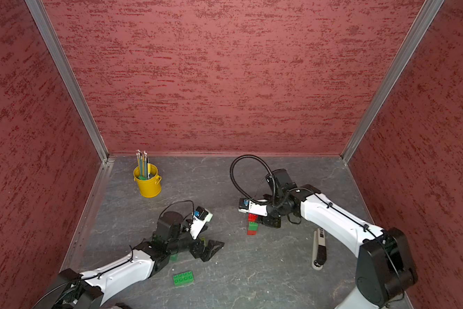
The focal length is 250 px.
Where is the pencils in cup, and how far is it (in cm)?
(143, 164), 100.7 cm
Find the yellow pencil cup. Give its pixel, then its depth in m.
(150, 183), 1.009 m
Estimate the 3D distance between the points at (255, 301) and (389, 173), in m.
0.71
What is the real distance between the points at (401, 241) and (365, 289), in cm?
11.8
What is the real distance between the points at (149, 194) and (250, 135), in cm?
52.3
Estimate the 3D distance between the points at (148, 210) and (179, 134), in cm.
37.1
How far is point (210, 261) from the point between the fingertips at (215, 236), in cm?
12.2
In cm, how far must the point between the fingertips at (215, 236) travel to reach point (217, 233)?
13.6
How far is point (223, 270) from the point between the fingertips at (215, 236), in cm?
13.8
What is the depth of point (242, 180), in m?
1.15
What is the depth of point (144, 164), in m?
1.00
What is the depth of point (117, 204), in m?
1.06
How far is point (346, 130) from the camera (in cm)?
115.6
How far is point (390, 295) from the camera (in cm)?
46.5
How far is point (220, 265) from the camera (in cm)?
89.5
